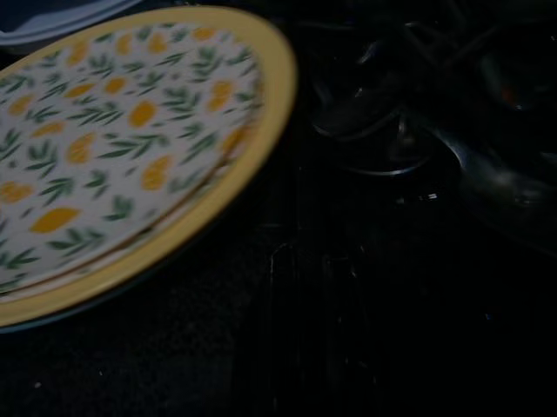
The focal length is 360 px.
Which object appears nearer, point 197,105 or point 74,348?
point 74,348

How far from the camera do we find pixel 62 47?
22.9 centimetres

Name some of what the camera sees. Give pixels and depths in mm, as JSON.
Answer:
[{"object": "plate", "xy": [123, 148], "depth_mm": 163}, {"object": "spoons", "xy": [392, 130], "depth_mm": 138}]

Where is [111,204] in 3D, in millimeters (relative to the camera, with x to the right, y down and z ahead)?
(-67, -1, 140)

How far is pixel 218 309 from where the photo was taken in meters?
0.113

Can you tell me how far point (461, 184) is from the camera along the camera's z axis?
121mm

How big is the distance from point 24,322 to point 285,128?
0.368ft

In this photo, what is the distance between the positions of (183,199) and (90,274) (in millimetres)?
40

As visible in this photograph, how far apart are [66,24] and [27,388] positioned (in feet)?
0.936

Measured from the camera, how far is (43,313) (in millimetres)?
115

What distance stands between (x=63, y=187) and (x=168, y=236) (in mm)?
69

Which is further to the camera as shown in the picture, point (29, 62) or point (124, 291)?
point (29, 62)

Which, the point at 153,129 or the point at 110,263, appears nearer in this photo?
the point at 110,263

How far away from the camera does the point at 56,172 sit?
0.162 meters

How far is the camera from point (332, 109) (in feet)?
0.472

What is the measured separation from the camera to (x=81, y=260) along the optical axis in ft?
0.404

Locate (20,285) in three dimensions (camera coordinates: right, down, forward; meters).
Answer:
(-0.091, 0.028, 0.122)

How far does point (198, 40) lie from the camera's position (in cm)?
20.0
